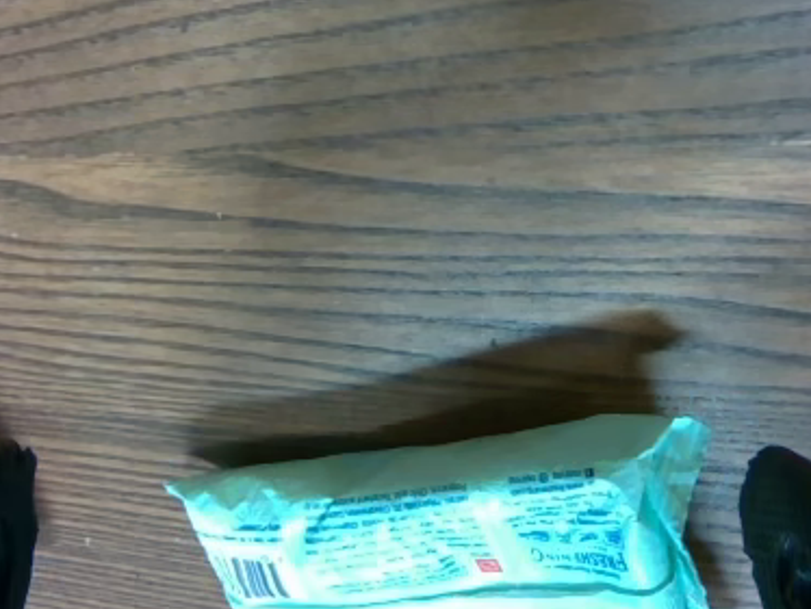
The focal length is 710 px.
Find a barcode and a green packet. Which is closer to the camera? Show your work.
Barcode: at (250, 575), depth ≈ 16.0 cm
Green packet: at (521, 525), depth ≈ 13.9 cm
Compare the depths: 13.9 < 16.0
Closer: green packet
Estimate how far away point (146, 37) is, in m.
0.15
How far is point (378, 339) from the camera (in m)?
0.16
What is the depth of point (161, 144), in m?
0.16
